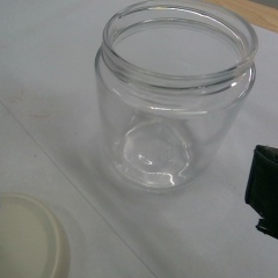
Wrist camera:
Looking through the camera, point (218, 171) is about 21 cm away.
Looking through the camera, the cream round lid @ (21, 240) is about 14 cm away.
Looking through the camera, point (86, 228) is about 17 cm away.
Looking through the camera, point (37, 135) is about 21 cm away.
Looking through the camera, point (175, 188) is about 19 cm away.
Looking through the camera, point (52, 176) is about 19 cm away.
